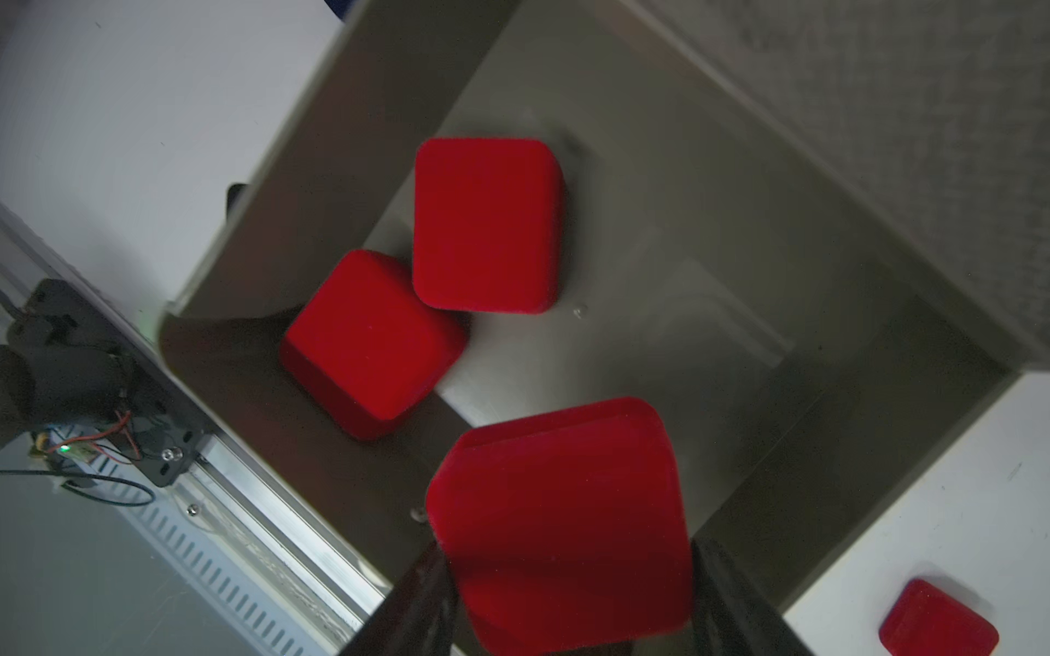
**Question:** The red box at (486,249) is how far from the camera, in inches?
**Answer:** 5.3 inches

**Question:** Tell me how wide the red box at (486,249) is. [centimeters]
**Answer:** 5.5 centimeters

